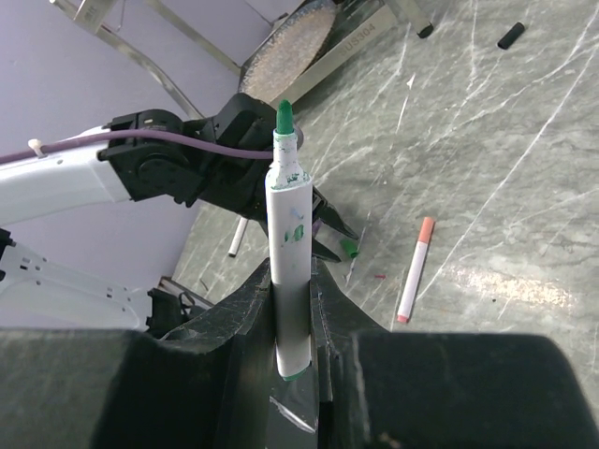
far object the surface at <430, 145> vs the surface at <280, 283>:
the surface at <430, 145>
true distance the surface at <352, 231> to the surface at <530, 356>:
17.9 in
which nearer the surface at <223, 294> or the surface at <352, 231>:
the surface at <352, 231>
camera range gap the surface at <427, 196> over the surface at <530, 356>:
16.2 in
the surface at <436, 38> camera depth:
20.8 in
